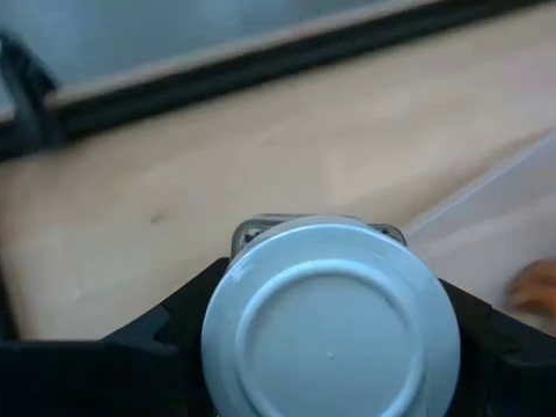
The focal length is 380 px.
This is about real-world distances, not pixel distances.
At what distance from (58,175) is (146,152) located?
0.06 metres

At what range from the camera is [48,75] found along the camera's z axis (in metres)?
0.24

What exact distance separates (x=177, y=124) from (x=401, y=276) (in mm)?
224

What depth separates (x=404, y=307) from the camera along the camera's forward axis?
0.214 feet

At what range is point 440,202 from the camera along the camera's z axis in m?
0.27

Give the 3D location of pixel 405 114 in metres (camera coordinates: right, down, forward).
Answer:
(0.095, -0.070, 0.283)

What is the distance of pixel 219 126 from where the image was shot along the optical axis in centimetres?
26.2

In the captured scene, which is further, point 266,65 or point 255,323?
point 266,65

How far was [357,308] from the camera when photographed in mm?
65

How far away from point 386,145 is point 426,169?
0.04m

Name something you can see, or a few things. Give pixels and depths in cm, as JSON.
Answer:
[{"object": "round silver-based spice container", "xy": [329, 319], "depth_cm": 6.5}]

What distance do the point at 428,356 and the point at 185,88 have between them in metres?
0.24

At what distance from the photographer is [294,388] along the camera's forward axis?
63mm

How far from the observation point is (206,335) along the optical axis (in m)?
0.07

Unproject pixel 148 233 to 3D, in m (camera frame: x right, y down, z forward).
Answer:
(-0.085, 0.016, 0.243)

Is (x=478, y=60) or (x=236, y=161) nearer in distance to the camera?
(x=236, y=161)

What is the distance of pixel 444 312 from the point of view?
67 millimetres

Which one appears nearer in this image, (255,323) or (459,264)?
(255,323)
